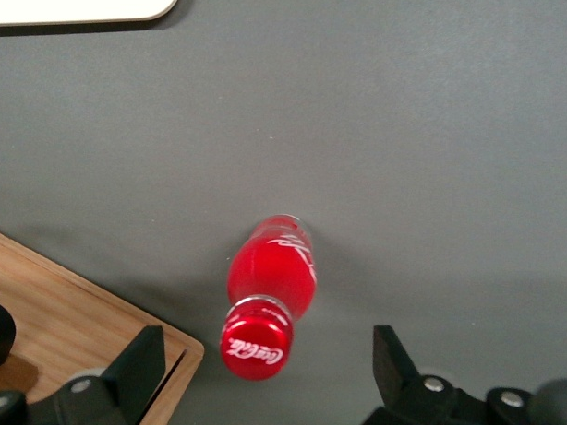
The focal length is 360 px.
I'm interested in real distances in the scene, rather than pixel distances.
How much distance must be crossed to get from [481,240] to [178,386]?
0.290m

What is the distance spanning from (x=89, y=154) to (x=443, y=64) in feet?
1.012

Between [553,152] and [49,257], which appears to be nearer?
[553,152]

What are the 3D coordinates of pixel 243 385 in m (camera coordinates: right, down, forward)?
(-0.038, 0.164, 0.336)

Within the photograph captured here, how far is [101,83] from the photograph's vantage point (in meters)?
0.297

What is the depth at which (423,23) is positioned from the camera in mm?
284

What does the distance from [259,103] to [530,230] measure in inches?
10.27

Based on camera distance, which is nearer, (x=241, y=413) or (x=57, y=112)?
(x=57, y=112)

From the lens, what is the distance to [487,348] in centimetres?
32.4

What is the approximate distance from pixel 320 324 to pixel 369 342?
0.048 m

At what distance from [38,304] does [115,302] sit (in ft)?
0.188

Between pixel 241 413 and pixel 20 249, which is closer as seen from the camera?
pixel 20 249

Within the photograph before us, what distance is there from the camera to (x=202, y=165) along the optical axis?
30.6 cm

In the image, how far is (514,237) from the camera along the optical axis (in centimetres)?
30.9

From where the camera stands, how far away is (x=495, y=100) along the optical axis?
0.292m

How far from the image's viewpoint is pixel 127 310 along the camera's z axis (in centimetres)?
31.1

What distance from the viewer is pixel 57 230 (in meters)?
0.318

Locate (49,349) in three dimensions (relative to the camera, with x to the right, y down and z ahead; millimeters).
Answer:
(-166, 98, 252)

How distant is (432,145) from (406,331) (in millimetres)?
169

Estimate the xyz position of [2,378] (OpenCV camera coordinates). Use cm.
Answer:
(-17.6, 10.4, 22.3)

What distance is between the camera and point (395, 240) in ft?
1.023
